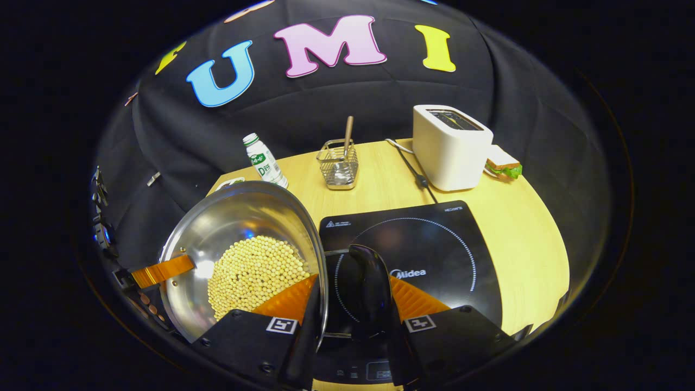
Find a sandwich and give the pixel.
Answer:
(502, 165)

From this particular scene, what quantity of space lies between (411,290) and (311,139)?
0.718m

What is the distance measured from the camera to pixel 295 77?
0.468 m

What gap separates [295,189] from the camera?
1.567ft

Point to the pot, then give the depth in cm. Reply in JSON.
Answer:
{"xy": [238, 216], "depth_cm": 20.8}

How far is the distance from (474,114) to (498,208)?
67.2 centimetres

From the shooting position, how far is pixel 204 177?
27.87 inches

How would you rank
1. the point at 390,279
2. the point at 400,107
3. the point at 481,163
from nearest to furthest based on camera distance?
the point at 390,279 → the point at 481,163 → the point at 400,107

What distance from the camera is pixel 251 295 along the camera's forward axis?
0.154 m

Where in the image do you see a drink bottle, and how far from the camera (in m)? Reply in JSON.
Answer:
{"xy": [265, 161], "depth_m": 0.401}

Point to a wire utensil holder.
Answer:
(337,163)

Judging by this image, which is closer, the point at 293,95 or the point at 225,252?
the point at 225,252

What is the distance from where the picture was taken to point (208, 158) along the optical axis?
0.638m

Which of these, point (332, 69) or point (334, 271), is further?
point (332, 69)

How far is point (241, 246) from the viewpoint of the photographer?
208 millimetres

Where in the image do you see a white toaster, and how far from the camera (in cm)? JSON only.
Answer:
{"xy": [450, 146], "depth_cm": 26.9}

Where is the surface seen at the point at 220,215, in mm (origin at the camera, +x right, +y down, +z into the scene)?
(-185, 25, 201)

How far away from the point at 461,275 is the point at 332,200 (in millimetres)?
329

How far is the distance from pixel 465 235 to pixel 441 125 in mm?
237

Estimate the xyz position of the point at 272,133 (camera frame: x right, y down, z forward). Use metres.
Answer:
(-0.322, -0.322, 0.636)

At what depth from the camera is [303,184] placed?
1.600 feet

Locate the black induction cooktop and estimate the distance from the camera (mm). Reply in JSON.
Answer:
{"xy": [434, 245], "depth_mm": 232}

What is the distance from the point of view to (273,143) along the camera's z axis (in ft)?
2.198
